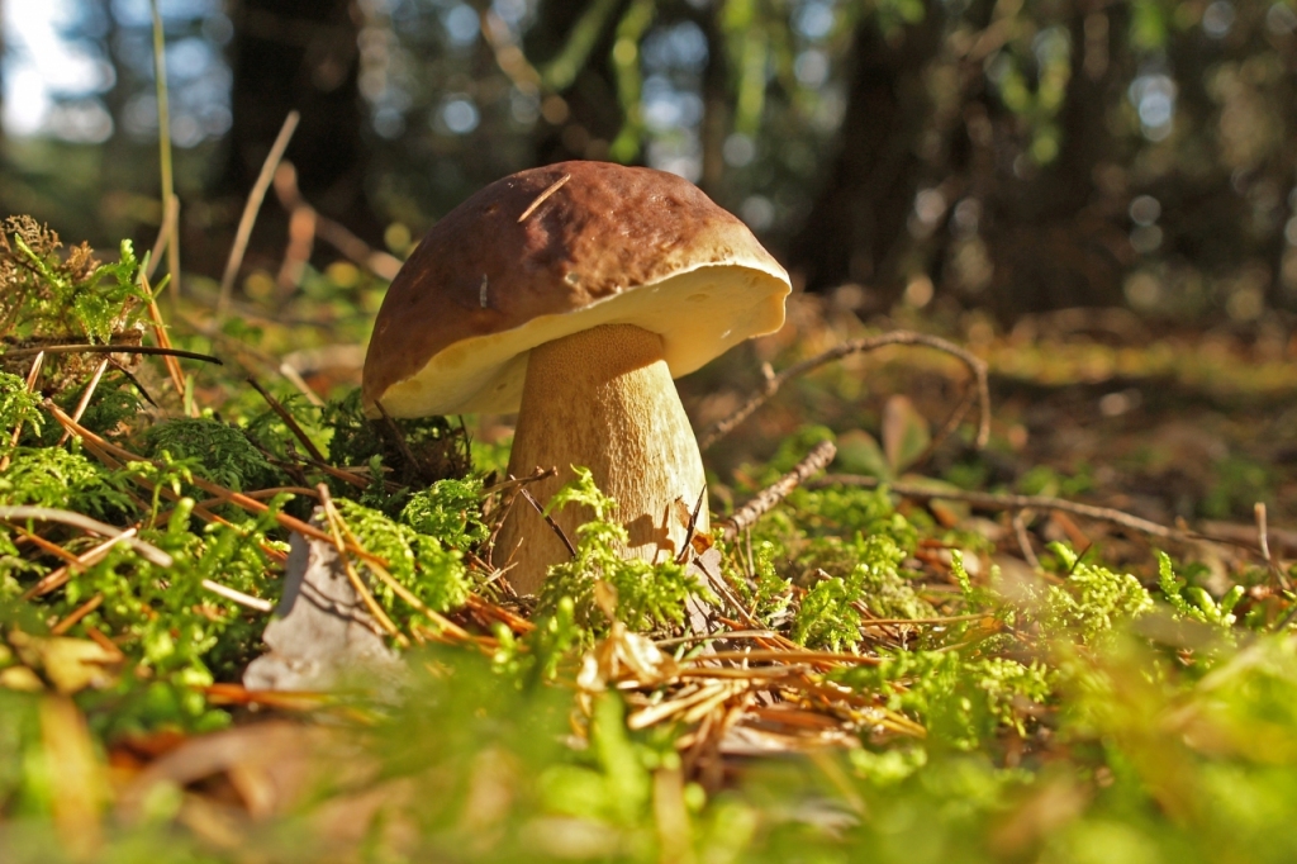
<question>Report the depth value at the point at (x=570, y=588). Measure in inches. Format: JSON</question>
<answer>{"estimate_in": 7.8}</answer>
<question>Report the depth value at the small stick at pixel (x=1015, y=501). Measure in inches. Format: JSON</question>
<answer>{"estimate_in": 12.1}</answer>
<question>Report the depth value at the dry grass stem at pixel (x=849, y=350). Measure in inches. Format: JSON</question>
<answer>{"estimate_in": 11.9}</answer>
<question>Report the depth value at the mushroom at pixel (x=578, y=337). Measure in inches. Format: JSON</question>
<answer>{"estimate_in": 9.2}</answer>
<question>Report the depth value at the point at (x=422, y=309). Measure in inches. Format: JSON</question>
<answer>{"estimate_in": 8.1}</answer>
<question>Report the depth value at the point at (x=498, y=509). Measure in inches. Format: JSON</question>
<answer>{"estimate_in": 9.4}</answer>
